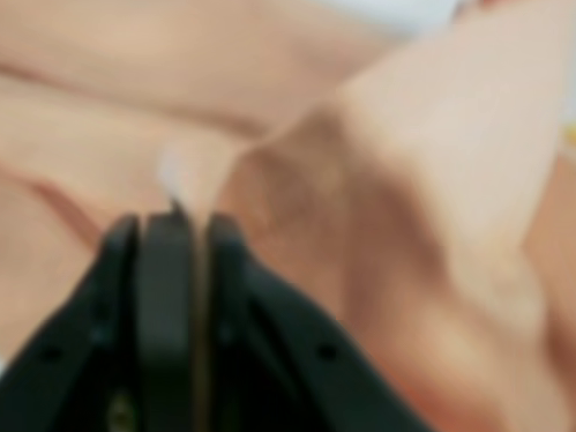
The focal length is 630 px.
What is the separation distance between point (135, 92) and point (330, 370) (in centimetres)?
20.4

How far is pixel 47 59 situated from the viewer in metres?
0.276

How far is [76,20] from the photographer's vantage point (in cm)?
27.8

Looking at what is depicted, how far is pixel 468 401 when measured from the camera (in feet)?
0.547

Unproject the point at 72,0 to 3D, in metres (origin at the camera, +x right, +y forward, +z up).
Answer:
(-0.097, 0.283, 0.095)

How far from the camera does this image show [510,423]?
0.164 m

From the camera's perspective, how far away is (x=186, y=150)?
0.243m

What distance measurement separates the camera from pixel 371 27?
23.7 centimetres

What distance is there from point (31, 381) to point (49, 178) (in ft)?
0.662

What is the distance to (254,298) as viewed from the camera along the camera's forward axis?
0.093 metres

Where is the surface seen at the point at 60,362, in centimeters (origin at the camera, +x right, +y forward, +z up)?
(-2.9, 7.7, -1.9)

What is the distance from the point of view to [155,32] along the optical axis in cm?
26.5

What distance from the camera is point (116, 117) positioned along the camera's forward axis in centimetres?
25.6

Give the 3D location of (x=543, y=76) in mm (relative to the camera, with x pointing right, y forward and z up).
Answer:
(71, 201, 39)
